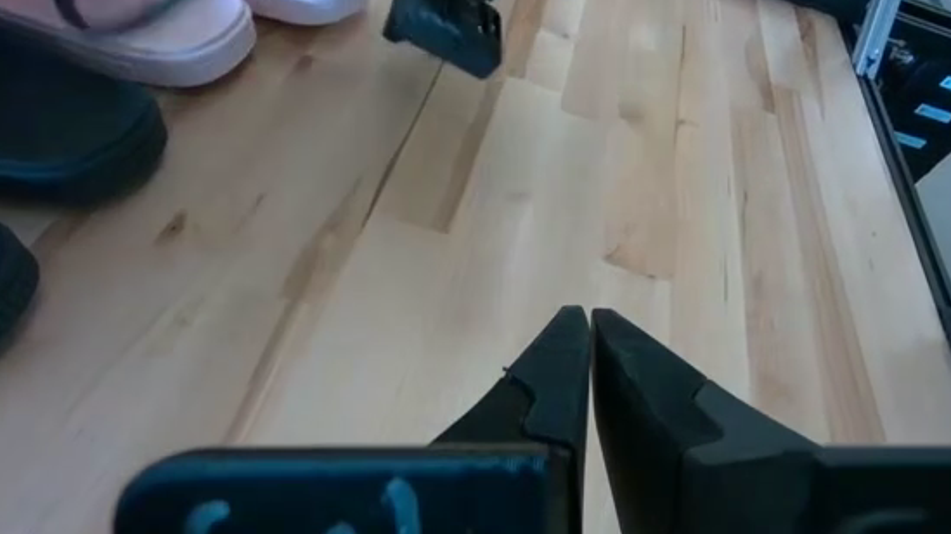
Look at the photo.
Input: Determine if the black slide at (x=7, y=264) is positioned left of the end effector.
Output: Yes.
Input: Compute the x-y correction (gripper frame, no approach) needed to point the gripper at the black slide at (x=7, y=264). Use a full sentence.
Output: The in-plane displacement from the gripper axis to the black slide at (x=7, y=264) amounts to 8.9 inches to the left and 1.3 inches down.
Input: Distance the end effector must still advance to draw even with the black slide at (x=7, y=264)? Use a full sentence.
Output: In the gripper's forward direction, the gap from the tips to the black slide at (x=7, y=264) measures 4.4 inches.
